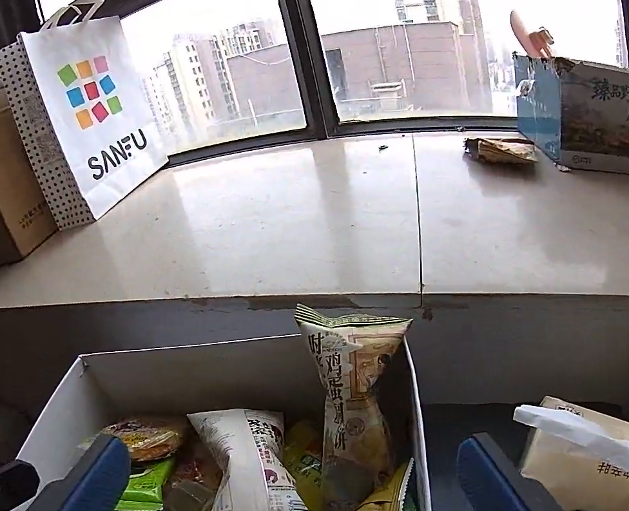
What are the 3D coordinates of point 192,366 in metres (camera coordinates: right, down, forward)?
(-0.098, 0.087, 0.298)

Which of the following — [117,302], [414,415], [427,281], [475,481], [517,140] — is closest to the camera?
[475,481]

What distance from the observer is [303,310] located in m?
0.268

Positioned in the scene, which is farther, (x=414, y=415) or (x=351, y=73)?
(x=351, y=73)

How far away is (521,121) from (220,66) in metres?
0.624

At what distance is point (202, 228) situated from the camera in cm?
48.1

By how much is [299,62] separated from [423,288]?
0.609 m

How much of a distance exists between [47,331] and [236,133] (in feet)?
2.010

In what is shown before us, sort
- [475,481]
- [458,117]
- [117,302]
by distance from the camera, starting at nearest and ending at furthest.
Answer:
[475,481] < [117,302] < [458,117]

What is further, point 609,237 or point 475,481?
point 609,237

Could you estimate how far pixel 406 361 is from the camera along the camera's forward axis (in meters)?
0.242

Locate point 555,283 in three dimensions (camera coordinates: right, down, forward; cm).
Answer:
(18.9, 1.4, 27.0)

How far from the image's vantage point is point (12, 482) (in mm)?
109

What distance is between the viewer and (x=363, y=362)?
0.764ft

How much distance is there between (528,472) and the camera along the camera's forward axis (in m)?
0.192

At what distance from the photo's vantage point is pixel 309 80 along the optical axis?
2.452ft

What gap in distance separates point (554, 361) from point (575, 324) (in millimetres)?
40

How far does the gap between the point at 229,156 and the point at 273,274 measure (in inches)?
20.98

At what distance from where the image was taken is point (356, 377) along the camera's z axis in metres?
0.228

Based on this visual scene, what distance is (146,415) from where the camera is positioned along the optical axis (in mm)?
319

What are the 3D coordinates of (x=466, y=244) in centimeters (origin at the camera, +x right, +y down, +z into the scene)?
(13.6, -1.3, 33.9)

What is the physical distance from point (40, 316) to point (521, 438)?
0.550m

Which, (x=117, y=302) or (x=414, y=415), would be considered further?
(x=117, y=302)
